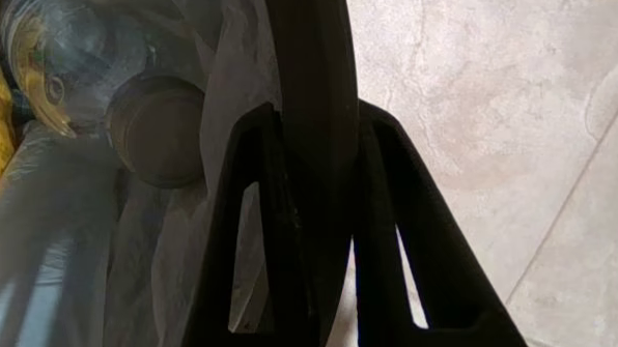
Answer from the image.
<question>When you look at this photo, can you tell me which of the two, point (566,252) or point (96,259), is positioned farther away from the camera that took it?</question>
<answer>point (566,252)</answer>
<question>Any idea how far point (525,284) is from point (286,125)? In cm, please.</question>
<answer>44.6 centimeters</answer>
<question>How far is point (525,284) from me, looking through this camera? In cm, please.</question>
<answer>51.8 centimeters</answer>
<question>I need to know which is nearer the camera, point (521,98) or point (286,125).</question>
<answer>point (286,125)</answer>
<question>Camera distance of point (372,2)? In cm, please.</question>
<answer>42.5 centimeters</answer>
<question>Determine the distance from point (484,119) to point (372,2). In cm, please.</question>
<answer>11.5 centimeters</answer>
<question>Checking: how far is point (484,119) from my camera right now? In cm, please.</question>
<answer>46.7 centimeters</answer>
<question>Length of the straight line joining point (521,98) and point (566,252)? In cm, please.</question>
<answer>12.9 centimeters</answer>
